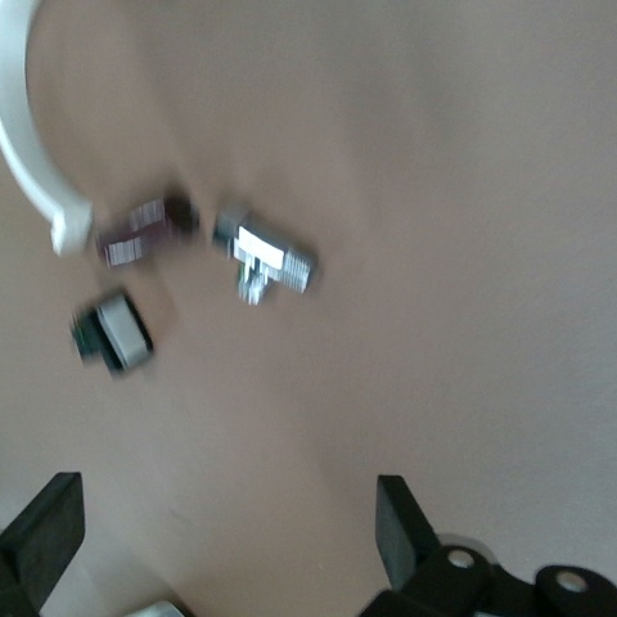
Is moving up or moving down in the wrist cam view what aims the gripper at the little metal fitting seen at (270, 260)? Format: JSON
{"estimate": "up"}

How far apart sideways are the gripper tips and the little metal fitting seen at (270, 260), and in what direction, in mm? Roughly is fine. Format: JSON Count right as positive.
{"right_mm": 15}

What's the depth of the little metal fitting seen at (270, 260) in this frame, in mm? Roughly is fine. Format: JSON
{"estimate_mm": 268}

